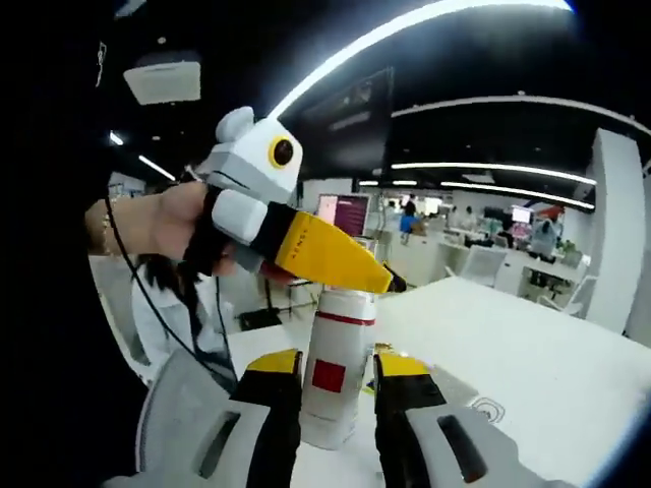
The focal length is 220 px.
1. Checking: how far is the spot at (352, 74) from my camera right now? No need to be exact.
2096 millimetres
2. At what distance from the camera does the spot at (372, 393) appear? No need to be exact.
349 millimetres
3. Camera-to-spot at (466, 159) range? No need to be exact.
4010 millimetres
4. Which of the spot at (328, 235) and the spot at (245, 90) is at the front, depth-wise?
the spot at (328, 235)
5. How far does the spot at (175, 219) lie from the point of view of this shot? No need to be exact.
135 millimetres
